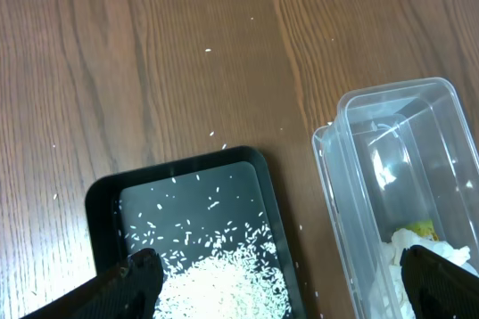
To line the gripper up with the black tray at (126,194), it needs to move 172 millimetres to the left.
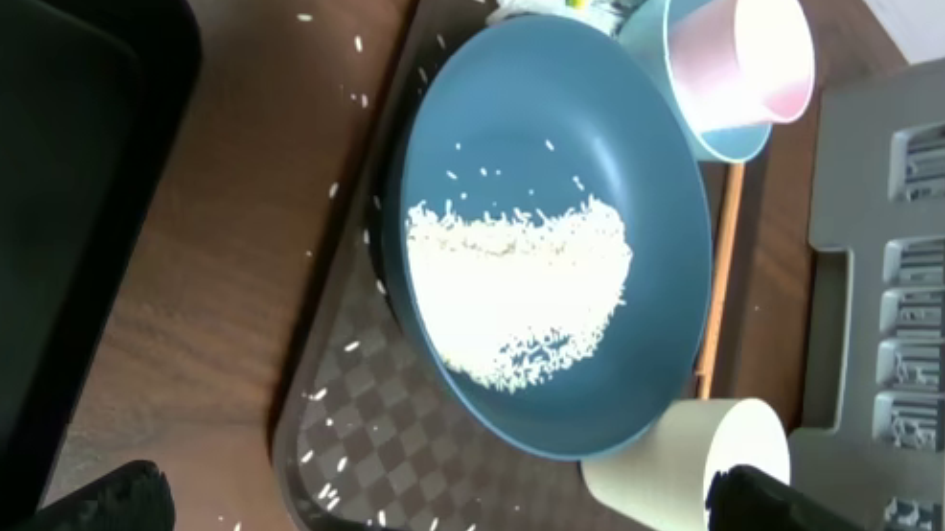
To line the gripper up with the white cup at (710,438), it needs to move 123 millimetres to the right.
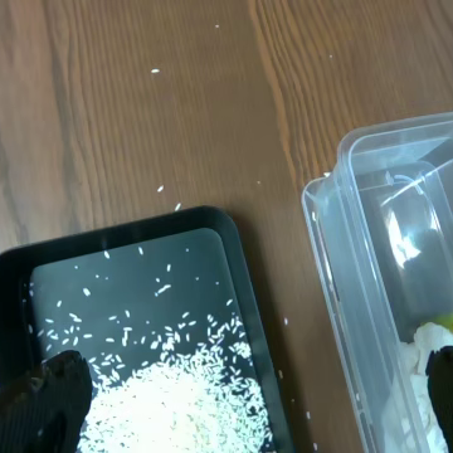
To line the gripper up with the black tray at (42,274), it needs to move 171 millimetres to the left.
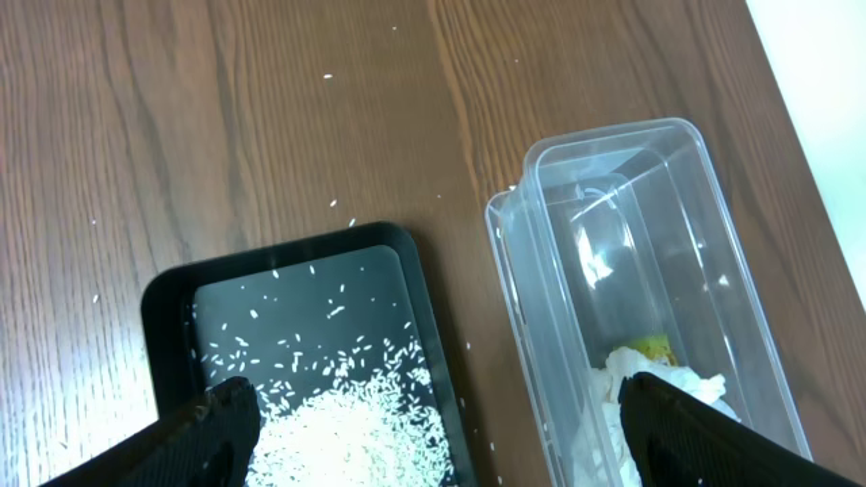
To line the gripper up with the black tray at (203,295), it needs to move 172 millimetres to the left.
